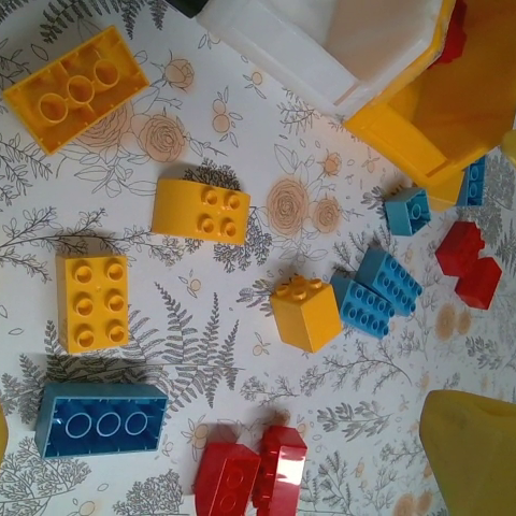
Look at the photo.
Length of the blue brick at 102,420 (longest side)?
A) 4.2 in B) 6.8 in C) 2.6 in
C
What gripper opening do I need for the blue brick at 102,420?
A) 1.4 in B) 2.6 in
A
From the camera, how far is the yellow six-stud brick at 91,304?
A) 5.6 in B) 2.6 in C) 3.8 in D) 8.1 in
D
